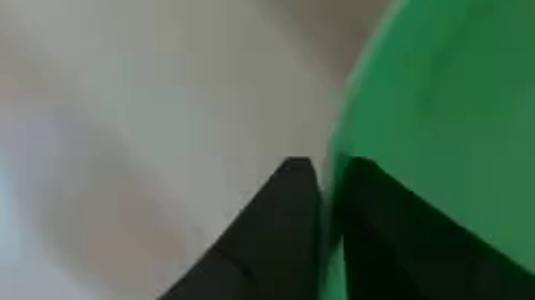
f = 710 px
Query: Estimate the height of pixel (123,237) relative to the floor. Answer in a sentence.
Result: Pixel (123,237) is 0 mm above the floor.
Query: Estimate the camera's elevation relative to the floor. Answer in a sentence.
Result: The lens's height over the floor is 142 mm.
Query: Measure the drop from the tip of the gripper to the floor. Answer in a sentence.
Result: The fingertips are 44 mm off the floor.
